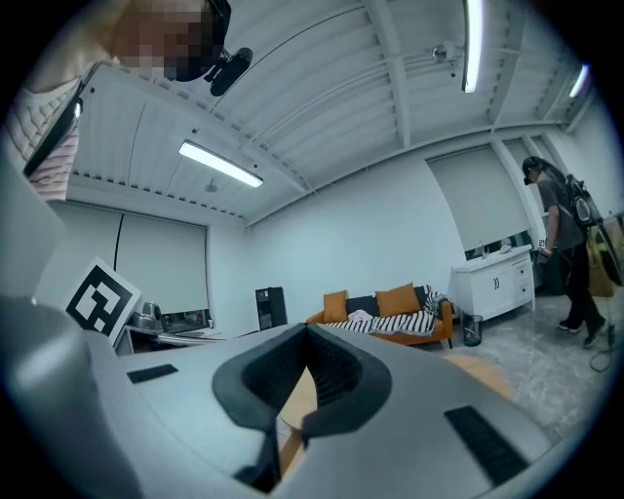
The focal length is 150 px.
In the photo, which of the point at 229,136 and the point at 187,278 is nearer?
the point at 229,136

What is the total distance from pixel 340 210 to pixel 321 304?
65.81 inches

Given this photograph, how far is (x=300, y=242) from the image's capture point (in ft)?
9.206

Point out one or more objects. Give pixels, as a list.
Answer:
- tabletop [483,370]

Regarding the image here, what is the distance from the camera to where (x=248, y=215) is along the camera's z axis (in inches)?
138.07

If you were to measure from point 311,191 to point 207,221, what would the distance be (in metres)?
2.279

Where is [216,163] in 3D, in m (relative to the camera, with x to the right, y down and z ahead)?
(-1.087, -1.073, 1.440)

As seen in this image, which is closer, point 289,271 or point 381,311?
point 381,311

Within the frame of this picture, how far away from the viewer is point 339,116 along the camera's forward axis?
144.2 cm

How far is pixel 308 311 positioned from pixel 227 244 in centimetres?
228.4

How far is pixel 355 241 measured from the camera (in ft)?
7.497

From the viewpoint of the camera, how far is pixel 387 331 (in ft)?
4.331

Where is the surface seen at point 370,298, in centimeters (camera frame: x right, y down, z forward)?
(91.2, 67.5, 202.5)

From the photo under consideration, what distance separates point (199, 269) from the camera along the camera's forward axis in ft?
8.574

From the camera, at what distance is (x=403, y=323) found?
133.9 cm

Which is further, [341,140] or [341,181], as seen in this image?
[341,181]

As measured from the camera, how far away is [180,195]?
2157 mm

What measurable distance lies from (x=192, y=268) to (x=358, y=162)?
12.066 feet
